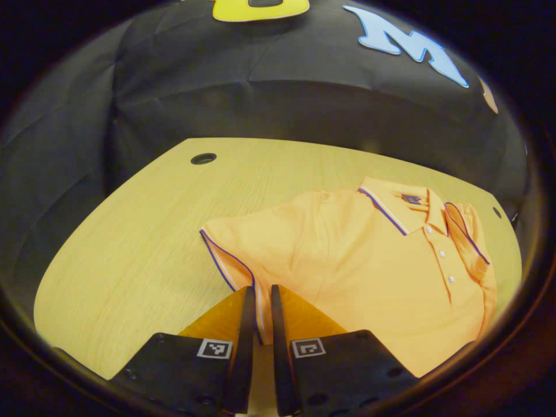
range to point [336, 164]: 0.37 m
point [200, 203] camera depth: 0.25 m
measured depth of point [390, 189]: 0.28 m
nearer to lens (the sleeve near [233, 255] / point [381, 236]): The sleeve near [233, 255]
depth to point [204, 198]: 0.26 m
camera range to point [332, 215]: 0.22 m
